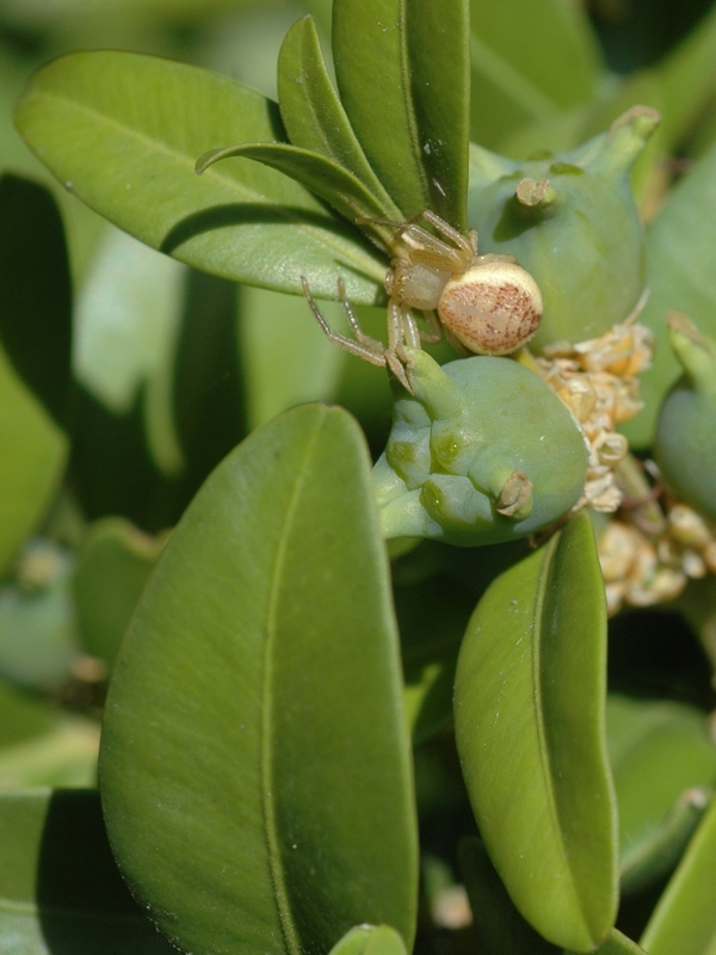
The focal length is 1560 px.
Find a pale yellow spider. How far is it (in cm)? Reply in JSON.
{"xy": [444, 299], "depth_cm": 6.1}
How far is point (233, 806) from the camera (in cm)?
5.6
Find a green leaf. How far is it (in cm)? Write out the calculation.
Pixel: (155, 177)
Edge pixels: (34, 76), (381, 291)
Span in the image = √((381 - 34)² + (291 - 76)²) = 408 px
Actual span ≈ 1.7 cm
Distance = focal length · actual span / span in the image = 1560 · 1.7 / 408 = 6.5 cm
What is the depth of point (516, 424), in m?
0.058
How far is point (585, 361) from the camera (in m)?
0.065
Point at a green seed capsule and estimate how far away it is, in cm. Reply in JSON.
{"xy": [569, 226], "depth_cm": 6.1}
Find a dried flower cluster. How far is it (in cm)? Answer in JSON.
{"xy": [602, 400], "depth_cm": 6.5}
